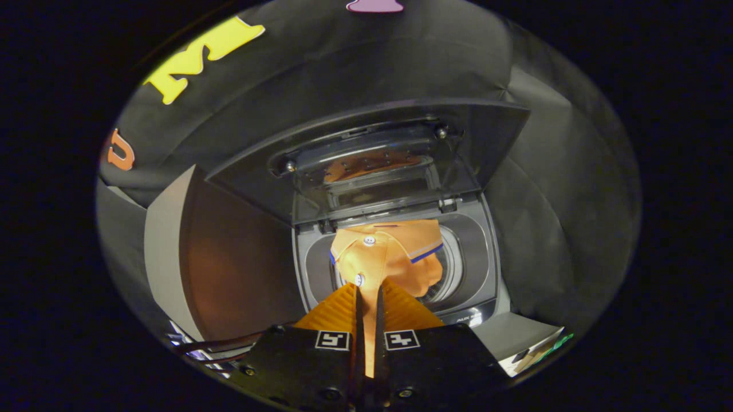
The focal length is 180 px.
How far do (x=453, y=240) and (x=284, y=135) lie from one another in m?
0.339

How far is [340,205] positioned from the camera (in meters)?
0.270

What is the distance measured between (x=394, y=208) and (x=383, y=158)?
146 mm

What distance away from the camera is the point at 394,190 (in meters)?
0.248

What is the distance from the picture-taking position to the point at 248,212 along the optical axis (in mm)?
268

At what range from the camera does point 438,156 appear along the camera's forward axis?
0.601 ft

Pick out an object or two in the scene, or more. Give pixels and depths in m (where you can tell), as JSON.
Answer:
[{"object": "orange polo shirt", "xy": [395, 254]}, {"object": "top-loading washing machine", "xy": [479, 252], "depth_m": 0.284}, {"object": "tall grey panel", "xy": [166, 252]}]

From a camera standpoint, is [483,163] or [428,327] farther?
[483,163]

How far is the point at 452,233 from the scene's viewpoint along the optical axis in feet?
1.076

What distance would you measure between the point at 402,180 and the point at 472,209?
0.164 m

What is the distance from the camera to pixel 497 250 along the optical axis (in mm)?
262

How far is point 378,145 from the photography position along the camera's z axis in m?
0.151

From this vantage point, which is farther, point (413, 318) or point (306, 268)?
point (306, 268)

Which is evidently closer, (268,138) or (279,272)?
(268,138)

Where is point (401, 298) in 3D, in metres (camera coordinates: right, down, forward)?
(0.020, 0.069, 0.108)

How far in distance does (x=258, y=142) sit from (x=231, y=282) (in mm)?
224

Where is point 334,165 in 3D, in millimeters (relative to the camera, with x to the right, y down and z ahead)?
(-36, -48, 169)

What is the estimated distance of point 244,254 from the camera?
23.5 cm
